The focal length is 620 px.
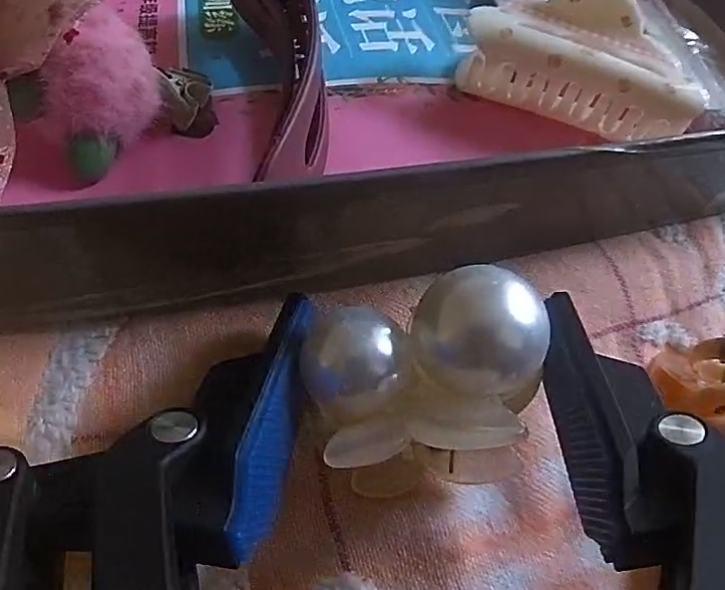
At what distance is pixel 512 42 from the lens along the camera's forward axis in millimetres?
158

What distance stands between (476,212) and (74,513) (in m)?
0.094

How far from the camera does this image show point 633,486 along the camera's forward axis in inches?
2.82

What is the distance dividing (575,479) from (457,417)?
0.070 feet

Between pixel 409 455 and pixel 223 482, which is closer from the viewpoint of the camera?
pixel 223 482

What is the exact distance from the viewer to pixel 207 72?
6.63 inches

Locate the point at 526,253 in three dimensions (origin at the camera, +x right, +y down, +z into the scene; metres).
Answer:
(0.040, -0.010, 0.147)

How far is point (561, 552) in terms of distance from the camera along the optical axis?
0.380ft

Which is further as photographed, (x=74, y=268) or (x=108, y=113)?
(x=108, y=113)

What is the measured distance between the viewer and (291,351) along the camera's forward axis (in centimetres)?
10.7

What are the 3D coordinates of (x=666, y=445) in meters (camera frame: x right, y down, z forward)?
(0.039, 0.022, 0.073)

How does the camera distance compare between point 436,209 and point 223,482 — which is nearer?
point 223,482

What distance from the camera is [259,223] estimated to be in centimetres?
10.9

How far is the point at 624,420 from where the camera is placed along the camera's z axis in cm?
8.1

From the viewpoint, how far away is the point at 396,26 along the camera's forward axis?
0.628 feet

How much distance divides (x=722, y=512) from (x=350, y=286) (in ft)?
0.303

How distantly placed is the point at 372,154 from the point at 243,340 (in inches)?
2.47

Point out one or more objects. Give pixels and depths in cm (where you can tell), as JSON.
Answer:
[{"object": "dark shallow tray", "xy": [276, 237], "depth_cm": 11.4}, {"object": "maroon clip", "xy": [286, 46]}]
